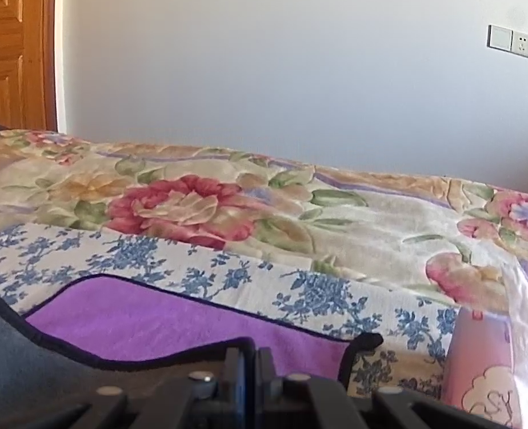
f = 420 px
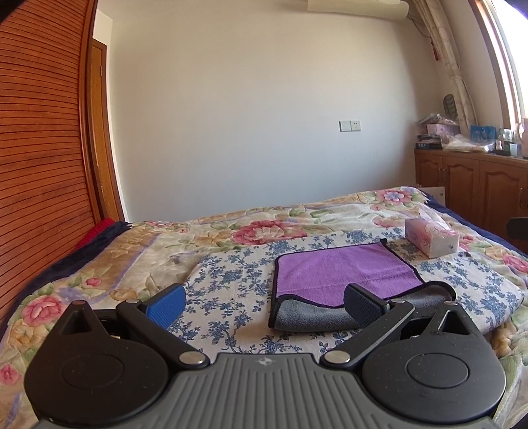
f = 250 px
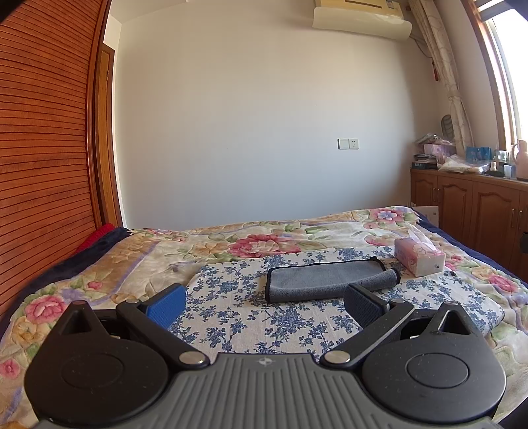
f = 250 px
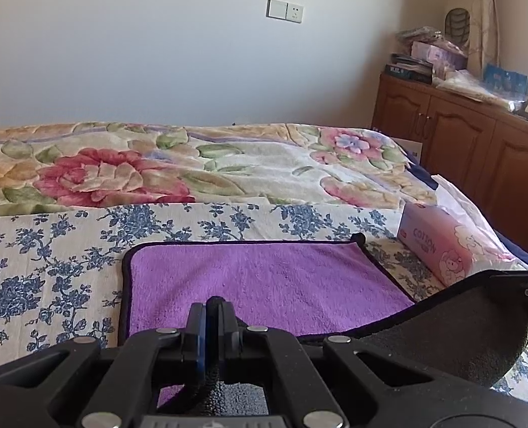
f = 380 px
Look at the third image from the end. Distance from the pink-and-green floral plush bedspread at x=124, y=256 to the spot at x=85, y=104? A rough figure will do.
Around 65 centimetres, point to point.

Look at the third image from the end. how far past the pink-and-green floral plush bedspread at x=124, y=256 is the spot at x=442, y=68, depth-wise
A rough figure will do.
It's 64 centimetres farther away.

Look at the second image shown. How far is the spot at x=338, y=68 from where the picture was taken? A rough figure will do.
Close to 145 centimetres.

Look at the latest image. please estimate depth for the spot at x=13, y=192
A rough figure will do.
About 45 centimetres.

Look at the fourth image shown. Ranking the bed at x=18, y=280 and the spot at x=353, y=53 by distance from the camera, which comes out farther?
Looks like the spot at x=353, y=53.

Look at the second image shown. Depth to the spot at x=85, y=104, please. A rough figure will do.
69 centimetres.

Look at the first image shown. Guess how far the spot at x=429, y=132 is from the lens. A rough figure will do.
I'd estimate 136 centimetres.

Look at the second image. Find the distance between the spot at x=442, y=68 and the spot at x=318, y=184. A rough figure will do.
It comes to 151 centimetres.

